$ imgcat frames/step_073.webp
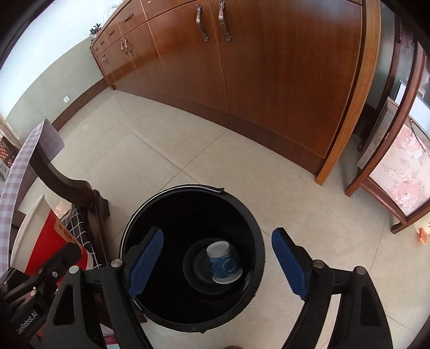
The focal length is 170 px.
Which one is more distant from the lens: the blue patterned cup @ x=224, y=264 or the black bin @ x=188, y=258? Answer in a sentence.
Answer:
It's the black bin.
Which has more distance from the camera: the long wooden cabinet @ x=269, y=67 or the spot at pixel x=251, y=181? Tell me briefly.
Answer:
Probably the spot at pixel x=251, y=181.
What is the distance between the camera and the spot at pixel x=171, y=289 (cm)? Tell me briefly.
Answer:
Roughly 29.7 centimeters.
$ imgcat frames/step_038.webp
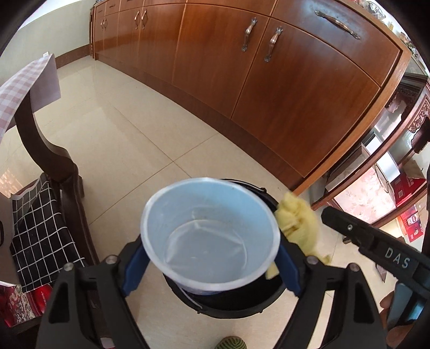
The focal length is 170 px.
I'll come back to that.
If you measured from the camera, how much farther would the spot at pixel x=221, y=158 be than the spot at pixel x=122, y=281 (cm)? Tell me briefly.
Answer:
Around 60.2 centimeters deeper.
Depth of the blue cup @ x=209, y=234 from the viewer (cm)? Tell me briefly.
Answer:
Looks like 12.9 centimeters.
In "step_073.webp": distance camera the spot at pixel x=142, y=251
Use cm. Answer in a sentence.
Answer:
It's 8.2 centimeters away.
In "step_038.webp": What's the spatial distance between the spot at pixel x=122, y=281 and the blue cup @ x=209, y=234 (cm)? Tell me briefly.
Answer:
8.0 centimeters or so.
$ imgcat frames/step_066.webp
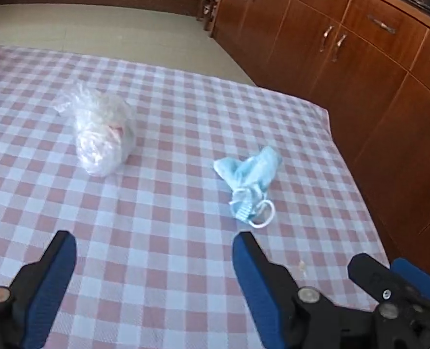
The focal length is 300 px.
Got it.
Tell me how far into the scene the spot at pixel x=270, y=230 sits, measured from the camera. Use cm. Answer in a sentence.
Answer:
The spot at pixel x=270, y=230 sits about 26.0 centimeters away.
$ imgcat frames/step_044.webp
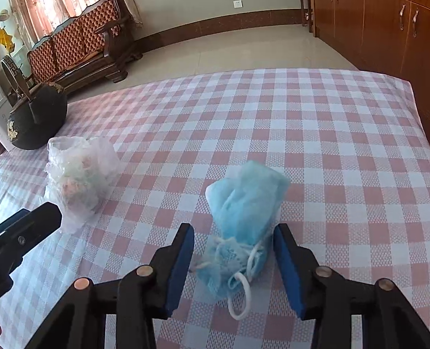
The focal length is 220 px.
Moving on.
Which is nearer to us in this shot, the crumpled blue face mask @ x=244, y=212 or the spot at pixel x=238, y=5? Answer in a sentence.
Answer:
The crumpled blue face mask @ x=244, y=212 is closer.
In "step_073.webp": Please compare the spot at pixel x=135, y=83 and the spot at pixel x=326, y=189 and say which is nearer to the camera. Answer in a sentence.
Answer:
The spot at pixel x=326, y=189 is closest.
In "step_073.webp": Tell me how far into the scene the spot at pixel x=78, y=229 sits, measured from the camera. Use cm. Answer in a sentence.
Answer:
The camera is 41.3 centimeters from the spot at pixel x=78, y=229.
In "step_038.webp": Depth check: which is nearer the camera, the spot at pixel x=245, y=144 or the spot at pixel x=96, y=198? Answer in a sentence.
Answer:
It looks like the spot at pixel x=96, y=198 is nearer.
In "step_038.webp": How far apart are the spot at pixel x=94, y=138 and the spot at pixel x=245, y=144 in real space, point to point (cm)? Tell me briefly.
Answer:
Just about 66.9 centimeters.
